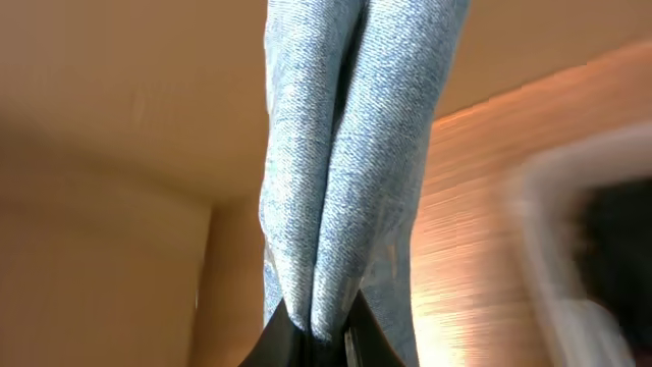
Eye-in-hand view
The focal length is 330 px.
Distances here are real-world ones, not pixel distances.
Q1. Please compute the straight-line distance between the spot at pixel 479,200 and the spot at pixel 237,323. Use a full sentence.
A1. As the crow flies, the spot at pixel 479,200 to the spot at pixel 237,323 is 44.3 cm.

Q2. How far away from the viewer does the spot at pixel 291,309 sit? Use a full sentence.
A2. Along the camera's viewing axis, the spot at pixel 291,309 is 6.8 cm out.

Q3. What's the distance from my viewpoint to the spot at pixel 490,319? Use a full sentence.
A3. Along the camera's viewing axis, the spot at pixel 490,319 is 33.6 cm out.

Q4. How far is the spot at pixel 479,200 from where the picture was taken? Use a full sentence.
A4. The distance between the lens and the spot at pixel 479,200 is 38.8 cm.

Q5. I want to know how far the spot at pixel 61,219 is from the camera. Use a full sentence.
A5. The spot at pixel 61,219 lies at roughly 50.0 cm from the camera.

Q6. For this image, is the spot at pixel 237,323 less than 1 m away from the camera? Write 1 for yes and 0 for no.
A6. 1

